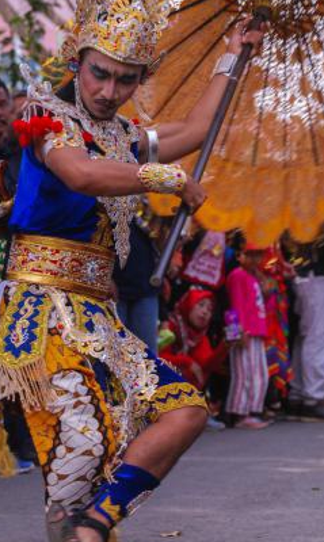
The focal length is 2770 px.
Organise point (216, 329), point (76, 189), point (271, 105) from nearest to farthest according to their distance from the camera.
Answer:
point (76, 189), point (271, 105), point (216, 329)

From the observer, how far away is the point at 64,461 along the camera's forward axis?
9137mm

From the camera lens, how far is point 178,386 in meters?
9.63

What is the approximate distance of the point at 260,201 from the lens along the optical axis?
11416mm

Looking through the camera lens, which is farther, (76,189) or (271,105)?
(271,105)

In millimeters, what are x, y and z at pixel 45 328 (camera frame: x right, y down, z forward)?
(-393, 194, 9329)

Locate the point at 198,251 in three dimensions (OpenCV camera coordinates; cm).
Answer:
(27, -14, 2034)

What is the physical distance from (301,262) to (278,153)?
85 cm

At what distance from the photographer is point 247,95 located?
11.3 meters

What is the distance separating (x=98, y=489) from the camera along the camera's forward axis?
9.42 m

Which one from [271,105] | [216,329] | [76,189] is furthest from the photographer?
[216,329]

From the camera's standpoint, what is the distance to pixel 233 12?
11.2 meters

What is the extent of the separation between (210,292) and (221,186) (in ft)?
28.7

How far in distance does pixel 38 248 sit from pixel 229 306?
11.0 metres

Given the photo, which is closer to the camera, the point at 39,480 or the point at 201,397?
the point at 201,397

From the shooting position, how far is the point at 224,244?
66.9ft

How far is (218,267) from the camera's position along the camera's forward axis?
20309mm

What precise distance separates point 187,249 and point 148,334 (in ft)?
14.3

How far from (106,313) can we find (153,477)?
0.63 m

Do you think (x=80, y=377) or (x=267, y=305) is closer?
(x=80, y=377)

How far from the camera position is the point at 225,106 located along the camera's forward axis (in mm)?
10127

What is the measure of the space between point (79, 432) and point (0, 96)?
668 centimetres

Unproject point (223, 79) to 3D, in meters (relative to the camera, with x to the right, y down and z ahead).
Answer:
(0.23, -0.71, 10.29)
